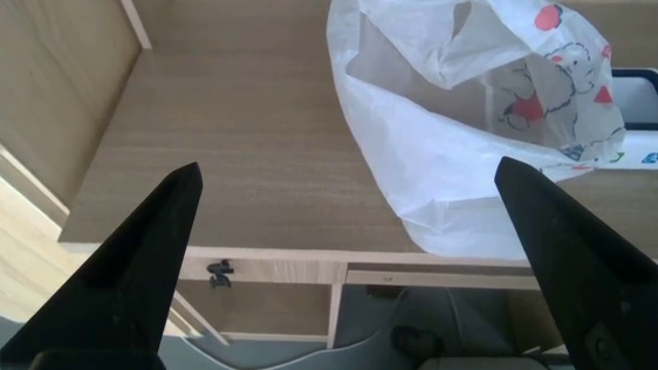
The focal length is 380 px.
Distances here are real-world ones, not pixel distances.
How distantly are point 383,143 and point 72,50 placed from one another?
39.2 cm

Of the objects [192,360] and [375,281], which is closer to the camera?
[375,281]

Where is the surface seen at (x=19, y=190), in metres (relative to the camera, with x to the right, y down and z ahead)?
(-0.330, 0.006, 0.396)

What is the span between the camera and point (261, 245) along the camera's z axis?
1.335 feet

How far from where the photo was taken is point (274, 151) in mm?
479

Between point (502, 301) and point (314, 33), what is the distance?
0.895 meters

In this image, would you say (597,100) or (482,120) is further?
(482,120)

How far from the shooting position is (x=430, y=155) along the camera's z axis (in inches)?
12.19

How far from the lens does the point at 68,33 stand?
438mm

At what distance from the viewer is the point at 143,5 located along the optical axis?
1.810 feet

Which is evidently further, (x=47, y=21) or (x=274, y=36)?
(x=274, y=36)

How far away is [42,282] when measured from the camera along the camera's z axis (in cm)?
64.0

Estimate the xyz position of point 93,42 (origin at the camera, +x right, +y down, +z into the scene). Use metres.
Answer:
(-0.301, -0.182, 0.481)

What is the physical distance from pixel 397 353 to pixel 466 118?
71.8 centimetres

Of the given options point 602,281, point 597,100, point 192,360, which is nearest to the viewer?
point 602,281

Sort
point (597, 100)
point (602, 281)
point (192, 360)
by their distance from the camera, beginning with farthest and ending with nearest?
point (192, 360) → point (597, 100) → point (602, 281)

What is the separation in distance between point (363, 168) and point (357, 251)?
11.0cm

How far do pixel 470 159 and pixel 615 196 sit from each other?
0.907ft

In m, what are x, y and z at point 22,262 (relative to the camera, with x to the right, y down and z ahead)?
(-0.471, 0.120, 0.571)

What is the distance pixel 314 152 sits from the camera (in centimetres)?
48.1

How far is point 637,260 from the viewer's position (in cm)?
8.5

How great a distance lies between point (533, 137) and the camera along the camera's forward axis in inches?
19.42

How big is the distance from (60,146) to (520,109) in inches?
22.42
